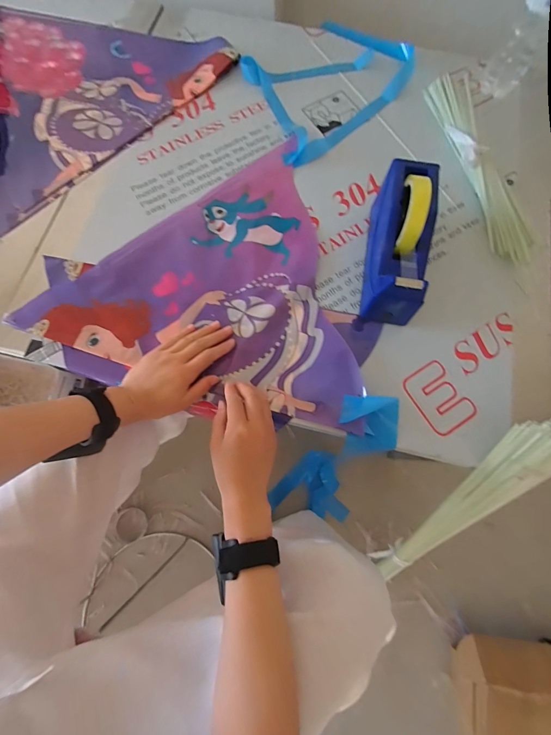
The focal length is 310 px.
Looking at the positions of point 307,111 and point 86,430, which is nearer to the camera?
point 86,430

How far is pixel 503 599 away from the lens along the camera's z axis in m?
0.801

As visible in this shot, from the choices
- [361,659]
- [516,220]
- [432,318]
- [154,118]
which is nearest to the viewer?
[361,659]

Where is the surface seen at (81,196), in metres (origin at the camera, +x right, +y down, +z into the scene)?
(-0.321, -0.284, 0.519)

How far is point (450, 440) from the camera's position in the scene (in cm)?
41.5

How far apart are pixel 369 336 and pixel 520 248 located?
295 millimetres

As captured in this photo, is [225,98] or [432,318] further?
[225,98]

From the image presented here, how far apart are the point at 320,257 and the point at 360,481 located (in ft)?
2.137

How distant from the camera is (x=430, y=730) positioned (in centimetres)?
67.1

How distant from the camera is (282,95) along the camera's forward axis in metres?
0.579

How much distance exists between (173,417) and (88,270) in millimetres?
274

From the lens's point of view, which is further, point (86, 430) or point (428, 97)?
point (428, 97)

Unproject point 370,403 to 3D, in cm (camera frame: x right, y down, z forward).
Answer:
(12.3, 4.6, 40.4)

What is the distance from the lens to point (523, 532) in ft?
2.764

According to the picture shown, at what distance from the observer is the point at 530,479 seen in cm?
39.0

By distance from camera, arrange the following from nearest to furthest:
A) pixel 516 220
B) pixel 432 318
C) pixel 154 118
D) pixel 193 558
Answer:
pixel 432 318 < pixel 516 220 < pixel 154 118 < pixel 193 558

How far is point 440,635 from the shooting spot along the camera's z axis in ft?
2.489

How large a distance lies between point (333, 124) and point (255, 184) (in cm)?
20.1

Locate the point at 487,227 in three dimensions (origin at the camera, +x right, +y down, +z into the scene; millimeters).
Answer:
(343, -226, 506)

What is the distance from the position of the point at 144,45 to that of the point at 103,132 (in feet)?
0.702

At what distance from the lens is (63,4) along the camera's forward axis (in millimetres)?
637

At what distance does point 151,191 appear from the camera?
0.526 meters

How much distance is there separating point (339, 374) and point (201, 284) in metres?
0.244
